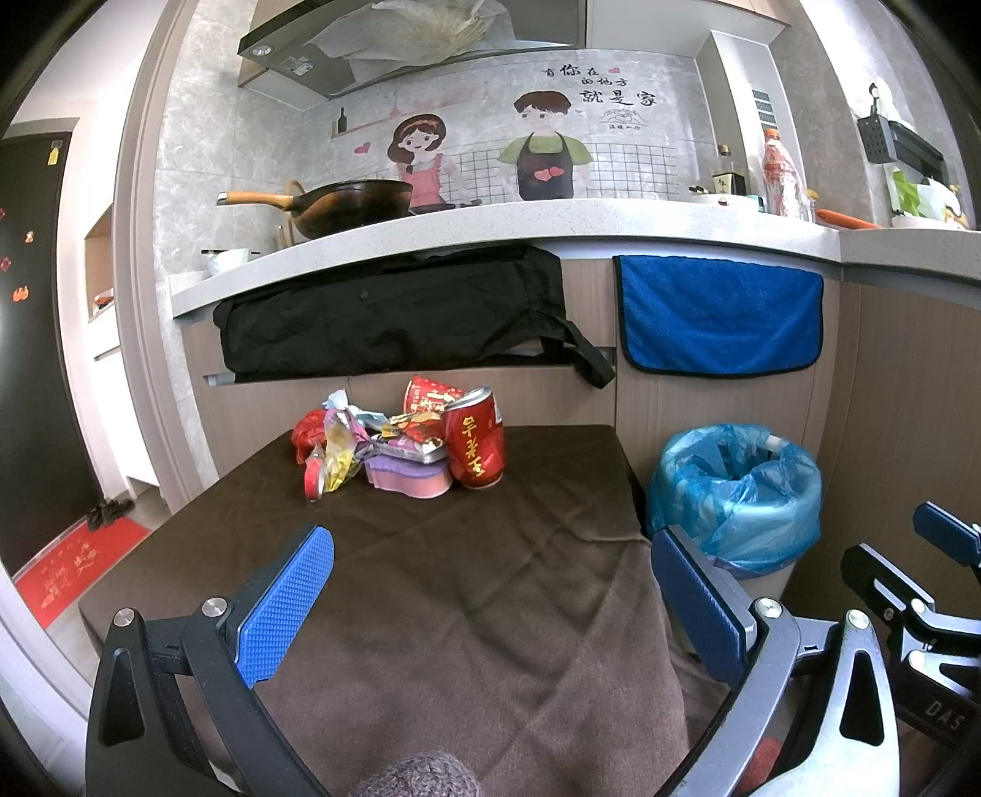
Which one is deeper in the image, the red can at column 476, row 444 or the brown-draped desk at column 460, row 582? The red can.
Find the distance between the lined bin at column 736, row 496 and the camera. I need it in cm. Around 34.0 centimeters.
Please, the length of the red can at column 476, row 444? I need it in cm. Around 10.8 centimeters.
